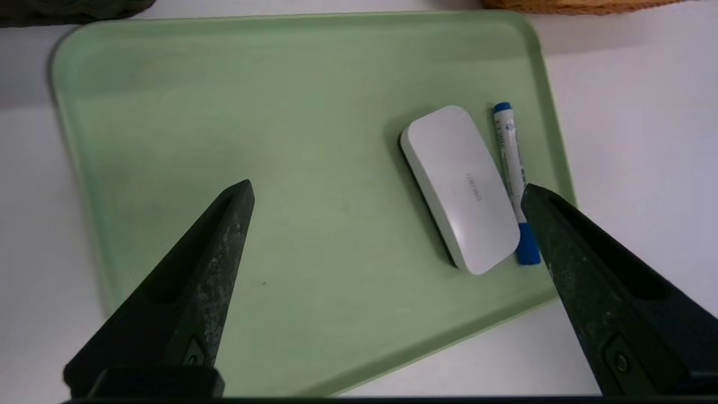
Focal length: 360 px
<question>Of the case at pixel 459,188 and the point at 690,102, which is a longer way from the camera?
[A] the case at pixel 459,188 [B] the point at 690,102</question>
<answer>B</answer>
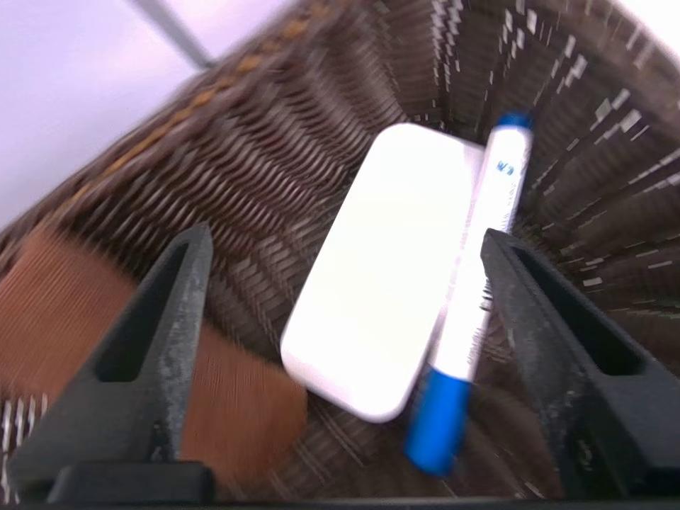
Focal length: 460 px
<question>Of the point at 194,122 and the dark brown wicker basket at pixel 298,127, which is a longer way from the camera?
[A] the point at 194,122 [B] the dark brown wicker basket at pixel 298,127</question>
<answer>B</answer>
